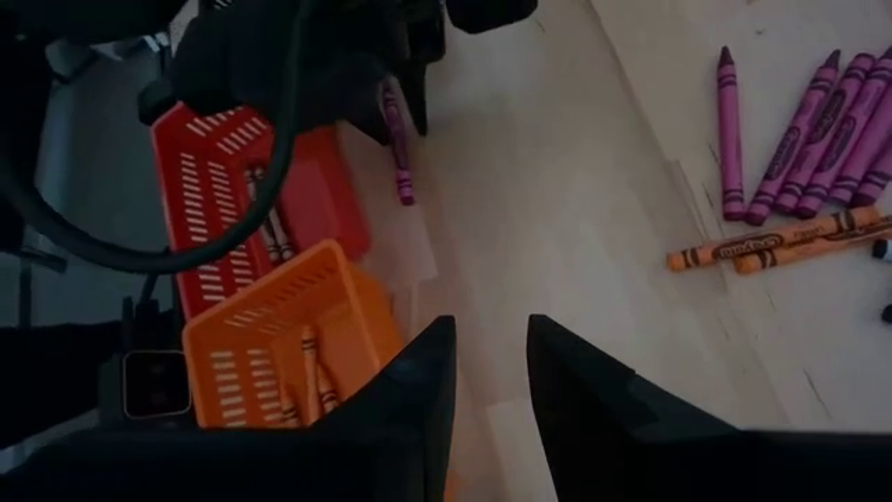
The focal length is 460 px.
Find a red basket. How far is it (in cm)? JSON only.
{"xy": [209, 147], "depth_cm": 32.9}
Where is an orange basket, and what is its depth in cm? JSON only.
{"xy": [317, 293], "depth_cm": 26.4}
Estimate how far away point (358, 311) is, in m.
0.218
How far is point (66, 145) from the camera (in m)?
1.812
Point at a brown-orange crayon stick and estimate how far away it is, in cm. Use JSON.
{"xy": [698, 257], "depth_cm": 21.7}
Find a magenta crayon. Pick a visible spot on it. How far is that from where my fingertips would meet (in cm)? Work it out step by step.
Where the fingertips would meet: pixel (492, 330), depth ~ 10.9 cm
Magenta crayon: pixel (841, 99), depth ~ 20.8 cm
Forward = object depth - fingertip depth = 20.8 - 10.9 = 9.9 cm
Right of the fingertips ~ 17.1 cm
Down from the fingertips ~ -8.9 cm
Total distance = sqrt(forward**2 + right**2 + down**2) = sqrt(9.9**2 + 17.1**2 + (-8.9)**2) = 21.7 cm
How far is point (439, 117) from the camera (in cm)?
29.4
